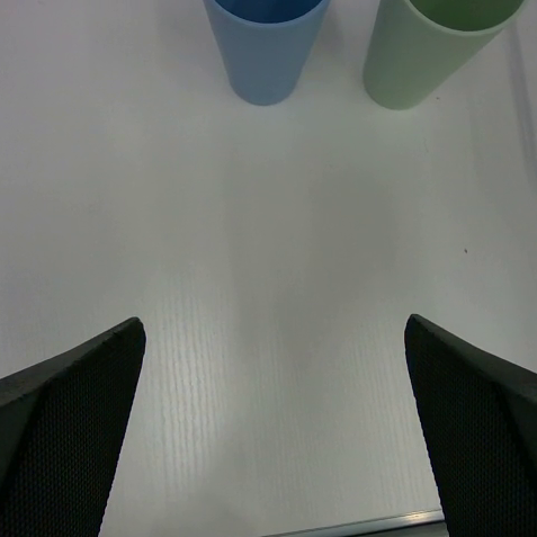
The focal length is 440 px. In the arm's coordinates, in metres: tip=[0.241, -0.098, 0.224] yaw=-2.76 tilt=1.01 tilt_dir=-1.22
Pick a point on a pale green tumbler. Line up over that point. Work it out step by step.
Pale green tumbler: at (424, 38)
Where the gripper would land: (259, 328)
Gap right in the image ~ 0.100 m
Gap up in the image ~ 0.177 m
Image right, in the arm's axes = (cos(yaw), sin(yaw)) = (cos(-2.76), sin(-2.76)) = (-0.928, -0.372)
Image up, in the arm's axes = (-sin(yaw), cos(yaw)) = (0.372, -0.928)
Move = gap right * image right + gap up * image up = 0.100 * (-0.928, -0.372) + 0.177 * (0.372, -0.928) = (-0.027, -0.201) m
New position = tip + move = (0.241, -0.098) + (-0.027, -0.201) = (0.214, -0.299) m
Distance to move = sqrt((-0.027)**2 + (-0.201)**2) = 0.203 m
Lined up before moving (within 0.02 m)? 0.203 >= 0.02, so no
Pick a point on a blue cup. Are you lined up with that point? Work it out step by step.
Blue cup: at (265, 37)
Where the gripper would land: (259, 328)
Gap right in the image ~ 0.001 m
Gap up in the image ~ 0.173 m
Image right, in the arm's axes = (cos(yaw), sin(yaw)) = (cos(-2.76), sin(-2.76)) = (-0.928, -0.372)
Image up, in the arm's axes = (-sin(yaw), cos(yaw)) = (0.372, -0.928)
Move = gap right * image right + gap up * image up = 0.001 * (-0.928, -0.372) + 0.173 * (0.372, -0.928) = (0.063, -0.161) m
New position = tip + move = (0.241, -0.098) + (0.063, -0.161) = (0.304, -0.259) m
Distance to move = sqrt(0.063**2 + (-0.161)**2) = 0.173 m
Lined up (within 0.02 m)? 0.173 >= 0.02, so no
